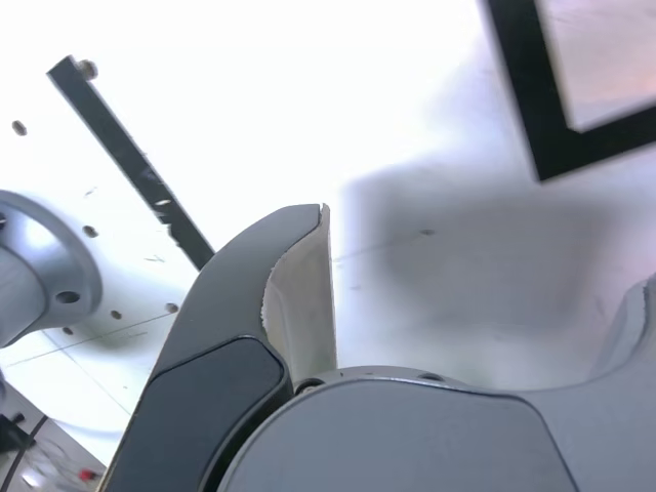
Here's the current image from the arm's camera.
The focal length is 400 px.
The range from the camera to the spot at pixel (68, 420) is 15.4 inches.
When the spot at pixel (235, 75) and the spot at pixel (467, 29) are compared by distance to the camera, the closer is the spot at pixel (467, 29).
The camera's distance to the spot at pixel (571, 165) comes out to 6.6 inches.
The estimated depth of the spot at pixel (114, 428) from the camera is 14.9 inches.
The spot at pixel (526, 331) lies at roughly 8.5 inches from the camera.
